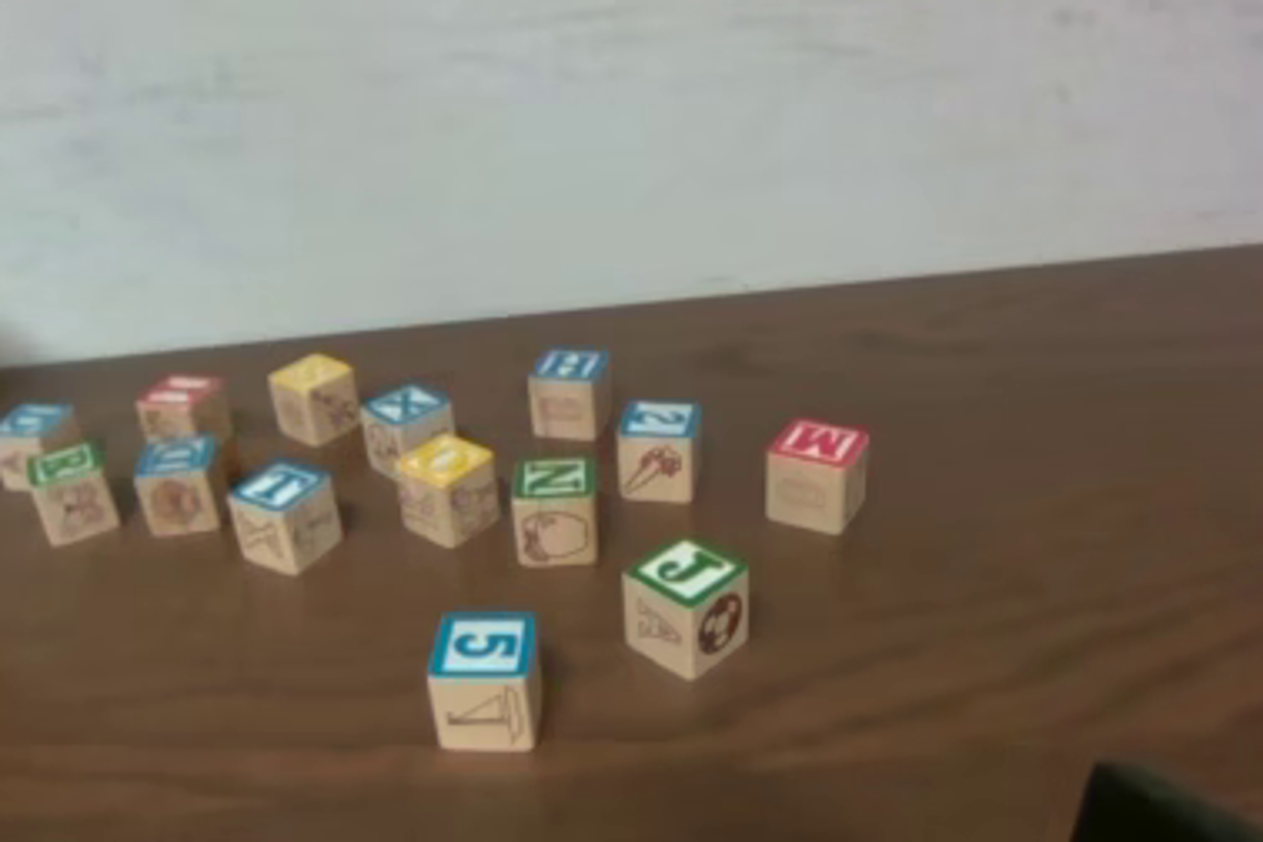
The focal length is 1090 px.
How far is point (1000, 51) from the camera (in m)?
0.55
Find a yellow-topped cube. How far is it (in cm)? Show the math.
Position in the image: (312, 389)
Edges: (306, 360), (327, 441)
Span in pixels = sqrt((327 - 306)^2 + (441 - 360)^2) = 84 px
Physical span: about 3.9 cm
Depth = focal length * physical span / span in pixels = 1090 * 3.9 / 84 = 50.6 cm
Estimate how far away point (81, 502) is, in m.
0.46
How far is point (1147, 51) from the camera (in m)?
0.55
